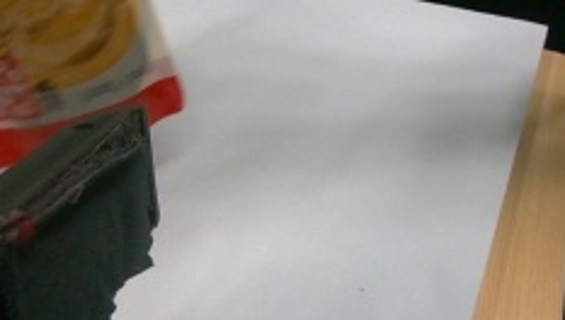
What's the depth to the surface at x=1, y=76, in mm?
233 mm
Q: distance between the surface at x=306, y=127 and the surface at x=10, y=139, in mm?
167 mm
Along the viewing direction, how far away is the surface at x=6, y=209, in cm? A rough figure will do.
7 cm
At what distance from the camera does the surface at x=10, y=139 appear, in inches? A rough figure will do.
10 in
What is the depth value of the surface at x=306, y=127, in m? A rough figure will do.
0.35 m
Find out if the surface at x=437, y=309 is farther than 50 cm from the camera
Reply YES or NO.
NO
